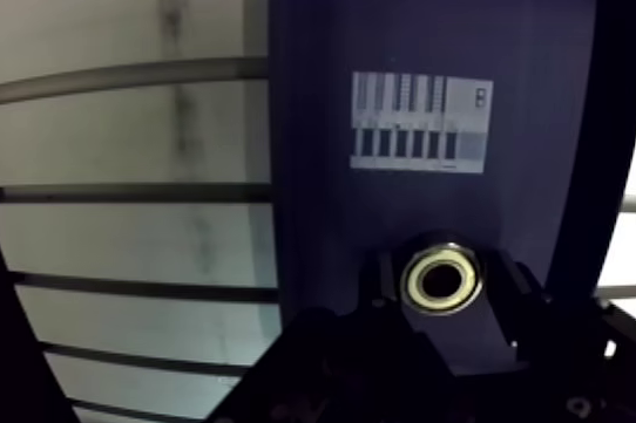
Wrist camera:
The barred label is the target; the vertical direction the bearing needs to travel in the image is up.
the way the bearing has to move sideways to be horizontally centred in the shot: left.
Horizontal centring requires the barred label to move toward the left.
